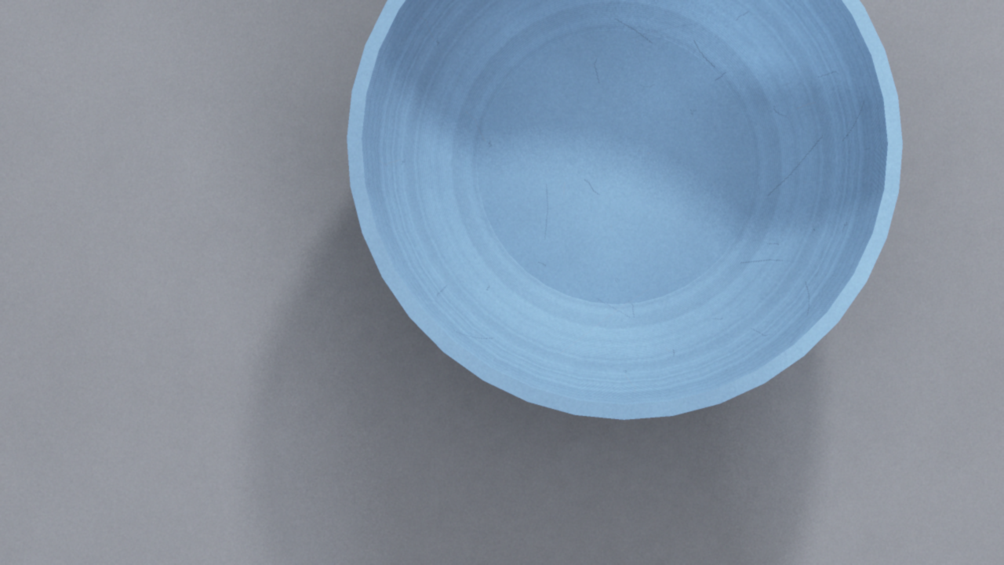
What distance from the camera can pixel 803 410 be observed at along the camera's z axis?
1.543 ft

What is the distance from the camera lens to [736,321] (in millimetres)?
458

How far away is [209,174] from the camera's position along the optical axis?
475 mm

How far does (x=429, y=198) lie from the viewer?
46.2 centimetres

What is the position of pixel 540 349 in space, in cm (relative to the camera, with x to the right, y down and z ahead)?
(0.8, 1.4, 45.6)

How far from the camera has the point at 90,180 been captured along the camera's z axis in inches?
18.69

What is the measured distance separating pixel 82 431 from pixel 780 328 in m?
0.152

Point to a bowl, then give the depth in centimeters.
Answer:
[624, 187], 47.1 centimeters

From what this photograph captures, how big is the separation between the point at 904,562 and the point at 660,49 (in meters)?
0.124

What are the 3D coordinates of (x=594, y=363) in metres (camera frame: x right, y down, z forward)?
(0.020, 0.017, 0.456)

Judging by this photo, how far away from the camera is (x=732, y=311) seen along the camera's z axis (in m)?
0.460

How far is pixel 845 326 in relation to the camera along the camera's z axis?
472mm

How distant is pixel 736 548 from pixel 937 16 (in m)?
0.126

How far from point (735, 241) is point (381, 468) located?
9.1 centimetres

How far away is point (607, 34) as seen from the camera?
474 mm
